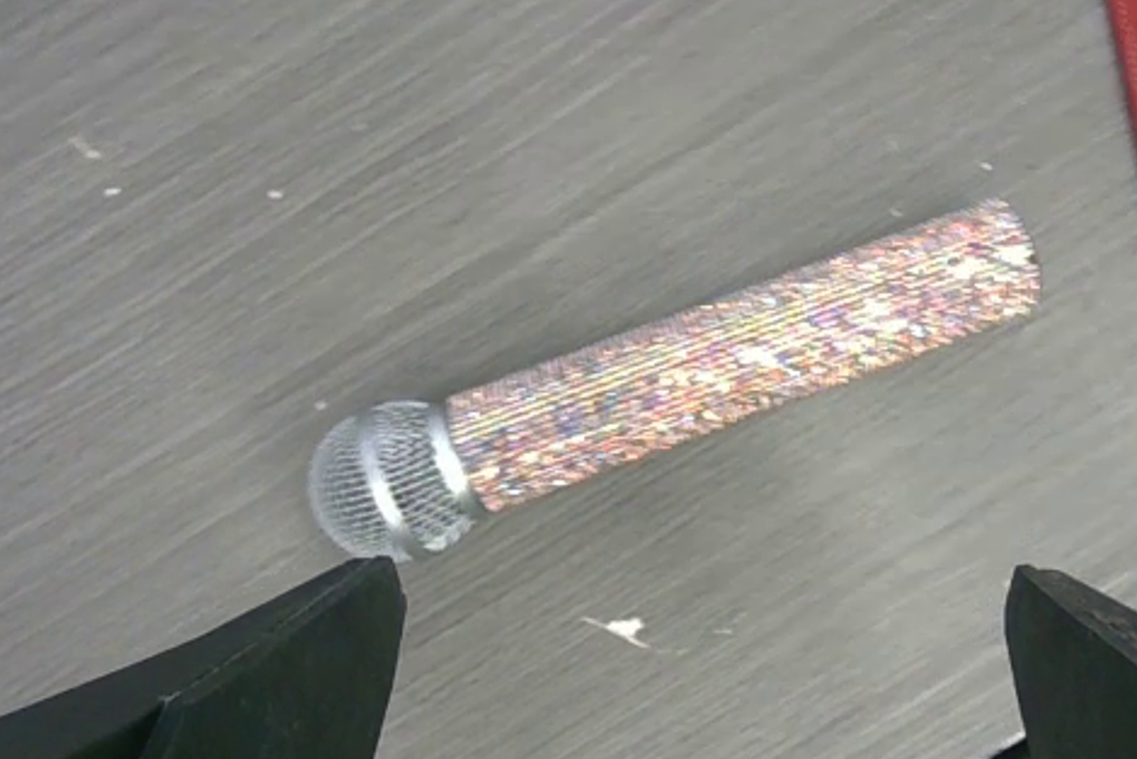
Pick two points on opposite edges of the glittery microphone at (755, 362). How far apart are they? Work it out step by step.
True size: about 22.7 cm
Edges: (317, 510), (1036, 268)
Size in pixels = sqrt((1036 - 317)^2 + (510 - 268)^2) = 759 px
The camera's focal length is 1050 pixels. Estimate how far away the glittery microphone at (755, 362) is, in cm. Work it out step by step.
Depth = focal length * true size / size in pixels = 1050 * 22.7 / 759 = 31.4 cm
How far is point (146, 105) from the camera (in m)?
0.355
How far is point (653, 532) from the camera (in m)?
0.354
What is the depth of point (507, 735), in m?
0.354
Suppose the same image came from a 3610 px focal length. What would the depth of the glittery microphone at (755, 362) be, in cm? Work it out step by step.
Depth = focal length * true size / size in pixels = 3610 * 22.7 / 759 = 108.0 cm
